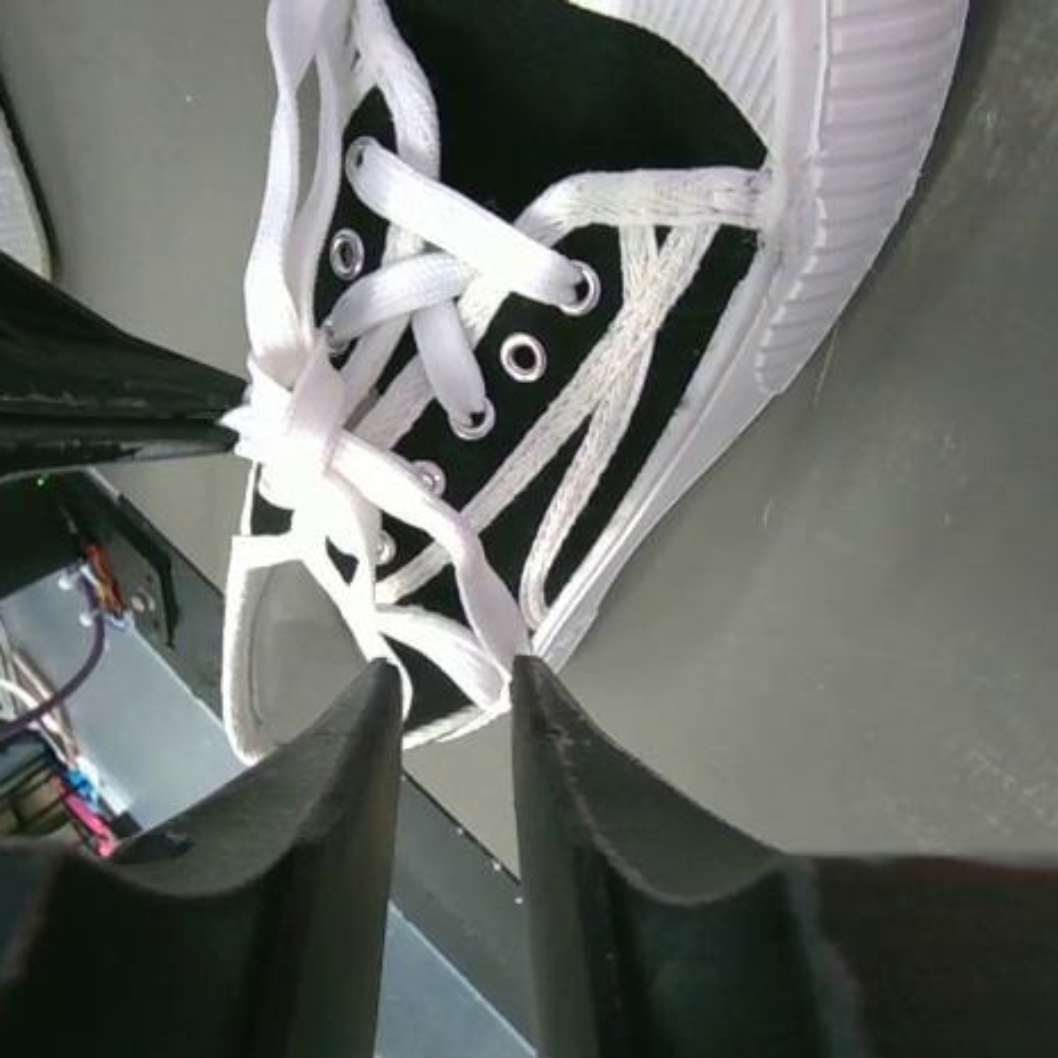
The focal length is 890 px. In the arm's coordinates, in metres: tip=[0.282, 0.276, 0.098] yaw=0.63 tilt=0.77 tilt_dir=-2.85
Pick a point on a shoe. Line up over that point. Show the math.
Shoe: pixel (585, 221)
Spot straight below the gripper: (611, 555)
Error right in the picture ≈ -0.006 m
Error up in the picture ≈ 0.065 m
Picture right, in the arm's axes = (cos(yaw), sin(yaw)) = (cos(0.63), sin(0.63)) = (0.808, 0.589)
Picture up, in the arm's axes = (-sin(yaw), cos(yaw)) = (-0.589, 0.808)
Move = error right × picture right + error up × picture up = -0.006 × (0.808, 0.589) + 0.065 × (-0.589, 0.808) = (-0.043, 0.049) m
Target = tip + move = (0.282, 0.276) + (-0.043, 0.049) = (0.239, 0.325) m
Length of the move = √((-0.043)² + 0.049²) = 0.065 m
Already lined up (within 0.02 m)? 0.065 ≥ 0.02, so no
